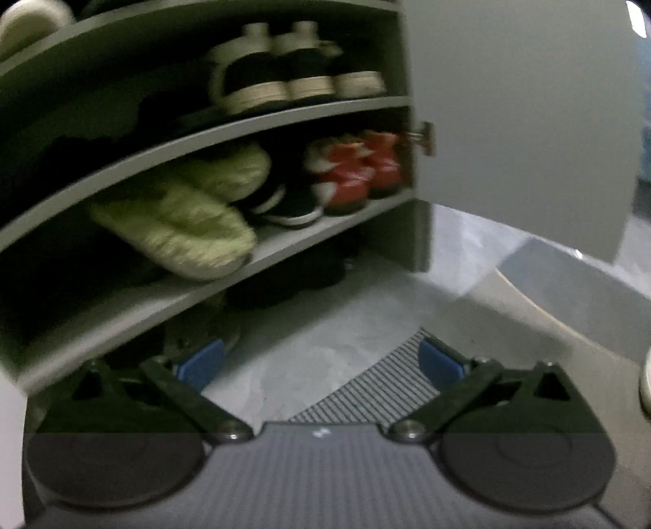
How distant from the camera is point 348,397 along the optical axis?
1.213 feet

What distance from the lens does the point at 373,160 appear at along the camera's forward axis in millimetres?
467

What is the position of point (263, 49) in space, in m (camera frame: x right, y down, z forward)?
(-0.083, -0.298, 0.323)

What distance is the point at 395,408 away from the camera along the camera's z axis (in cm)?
34.3

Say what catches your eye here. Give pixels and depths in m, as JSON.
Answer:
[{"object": "black sneaker", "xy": [289, 203], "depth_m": 0.430}, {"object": "striped mat", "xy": [378, 383], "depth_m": 0.382}, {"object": "open shoe cabinet", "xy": [284, 118], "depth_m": 0.331}, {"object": "cabinet door", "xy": [520, 121], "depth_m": 0.319}]

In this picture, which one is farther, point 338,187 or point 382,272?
point 382,272

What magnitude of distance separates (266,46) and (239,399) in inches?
19.33

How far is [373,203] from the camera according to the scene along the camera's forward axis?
48.6cm

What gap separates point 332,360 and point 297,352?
0.191ft

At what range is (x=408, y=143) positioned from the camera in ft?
1.564

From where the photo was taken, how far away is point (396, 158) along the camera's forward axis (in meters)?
0.507

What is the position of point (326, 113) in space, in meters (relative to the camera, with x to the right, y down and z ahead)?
(0.003, -0.210, 0.366)

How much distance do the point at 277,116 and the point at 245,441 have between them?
348mm

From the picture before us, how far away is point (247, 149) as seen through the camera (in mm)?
350

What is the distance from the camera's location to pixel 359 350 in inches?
17.44

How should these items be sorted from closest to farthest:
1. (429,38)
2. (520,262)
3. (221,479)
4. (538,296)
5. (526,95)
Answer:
(221,479)
(526,95)
(429,38)
(538,296)
(520,262)

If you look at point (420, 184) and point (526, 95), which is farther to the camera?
point (420, 184)

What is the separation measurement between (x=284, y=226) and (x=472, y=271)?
1.297 feet
